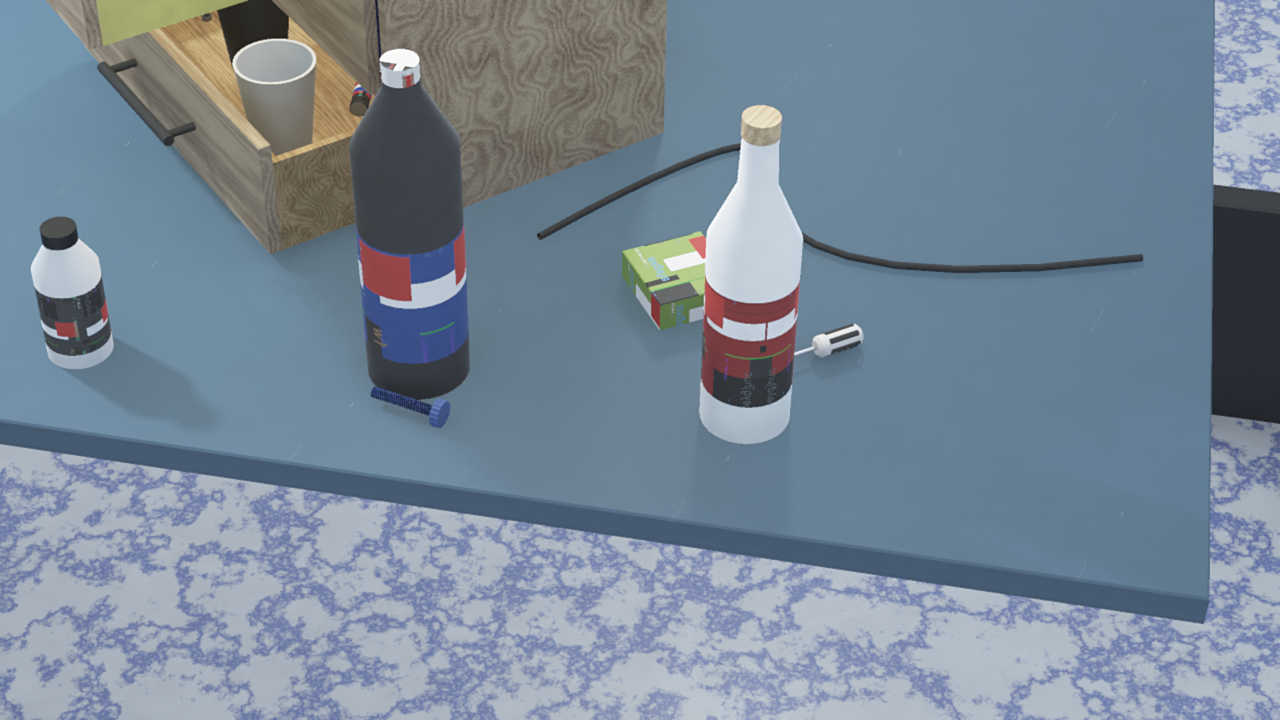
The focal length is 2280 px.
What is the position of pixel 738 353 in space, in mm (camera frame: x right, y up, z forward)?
(79, 5, 1833)

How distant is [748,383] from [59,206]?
2.327 feet

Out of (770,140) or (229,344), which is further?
(229,344)

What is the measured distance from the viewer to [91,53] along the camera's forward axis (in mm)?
2305

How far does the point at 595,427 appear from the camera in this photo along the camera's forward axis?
1908mm

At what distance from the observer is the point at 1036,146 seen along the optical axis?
223.0cm

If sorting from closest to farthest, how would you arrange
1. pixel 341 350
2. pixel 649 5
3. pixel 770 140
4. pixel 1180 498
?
pixel 770 140
pixel 1180 498
pixel 341 350
pixel 649 5

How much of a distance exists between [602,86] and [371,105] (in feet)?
1.35

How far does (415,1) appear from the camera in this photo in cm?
197.1

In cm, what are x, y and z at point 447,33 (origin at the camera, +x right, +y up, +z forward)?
(-17.0, 28.8, 201.1)

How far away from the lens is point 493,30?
204.0 centimetres

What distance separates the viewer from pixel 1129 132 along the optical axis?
7.382 ft

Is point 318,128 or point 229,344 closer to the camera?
point 229,344

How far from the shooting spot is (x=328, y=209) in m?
2.07

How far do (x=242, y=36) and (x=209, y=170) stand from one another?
184 millimetres

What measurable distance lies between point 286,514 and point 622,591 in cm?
47.1

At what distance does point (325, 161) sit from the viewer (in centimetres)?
203.9

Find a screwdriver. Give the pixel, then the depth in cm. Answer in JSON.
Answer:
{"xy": [835, 341], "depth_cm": 197.0}
